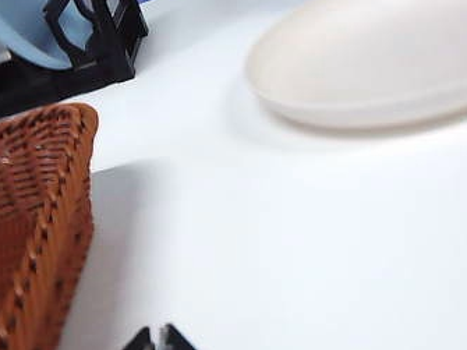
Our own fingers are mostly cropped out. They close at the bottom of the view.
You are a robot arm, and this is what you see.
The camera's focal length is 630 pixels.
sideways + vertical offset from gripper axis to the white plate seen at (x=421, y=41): 17.3 centimeters right, 3.3 centimeters up
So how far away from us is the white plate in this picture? 41.5 centimeters
